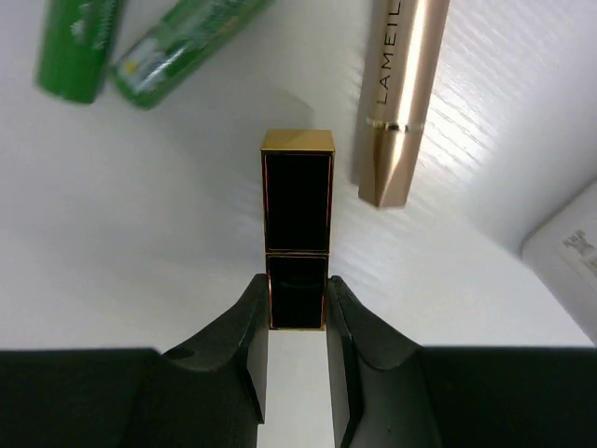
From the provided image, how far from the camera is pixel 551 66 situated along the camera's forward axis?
0.440ft

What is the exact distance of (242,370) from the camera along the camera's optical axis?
7.1 centimetres

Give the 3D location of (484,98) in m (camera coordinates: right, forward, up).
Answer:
(0.069, 0.140, 0.050)

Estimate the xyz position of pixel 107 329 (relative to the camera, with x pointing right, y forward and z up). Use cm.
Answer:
(-10.9, 20.0, -5.5)

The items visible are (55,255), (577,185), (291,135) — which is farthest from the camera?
(55,255)

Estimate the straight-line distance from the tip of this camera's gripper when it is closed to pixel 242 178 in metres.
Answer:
0.050

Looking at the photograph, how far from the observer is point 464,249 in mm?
172

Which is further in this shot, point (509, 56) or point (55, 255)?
point (55, 255)

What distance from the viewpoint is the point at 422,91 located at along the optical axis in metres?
0.124

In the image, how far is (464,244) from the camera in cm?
17.1

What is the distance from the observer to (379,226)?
0.548 ft

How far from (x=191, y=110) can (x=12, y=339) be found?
174mm

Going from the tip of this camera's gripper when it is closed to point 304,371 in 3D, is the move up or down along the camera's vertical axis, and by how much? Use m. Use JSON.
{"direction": "down", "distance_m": 0.062}

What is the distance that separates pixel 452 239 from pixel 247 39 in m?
0.121

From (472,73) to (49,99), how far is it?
16.3 cm

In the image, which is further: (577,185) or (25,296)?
(25,296)

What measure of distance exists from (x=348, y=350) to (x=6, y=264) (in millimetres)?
189

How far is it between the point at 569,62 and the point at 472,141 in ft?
0.137

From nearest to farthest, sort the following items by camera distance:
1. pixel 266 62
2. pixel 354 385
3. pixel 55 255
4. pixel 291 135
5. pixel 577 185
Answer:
pixel 354 385 → pixel 291 135 → pixel 266 62 → pixel 577 185 → pixel 55 255

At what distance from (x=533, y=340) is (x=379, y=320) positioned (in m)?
0.153

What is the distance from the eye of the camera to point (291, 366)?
0.212 metres

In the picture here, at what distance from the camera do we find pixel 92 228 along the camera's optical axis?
17.0cm

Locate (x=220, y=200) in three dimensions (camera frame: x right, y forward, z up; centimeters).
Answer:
(-3.7, 16.2, 1.2)

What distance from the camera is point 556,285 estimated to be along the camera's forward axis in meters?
0.145

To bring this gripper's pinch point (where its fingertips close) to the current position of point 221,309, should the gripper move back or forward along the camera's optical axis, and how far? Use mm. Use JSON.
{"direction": "forward", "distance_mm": 43}

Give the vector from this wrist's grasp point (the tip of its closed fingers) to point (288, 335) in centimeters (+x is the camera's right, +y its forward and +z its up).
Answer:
(-0.6, 5.1, -3.7)

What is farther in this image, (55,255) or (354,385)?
(55,255)
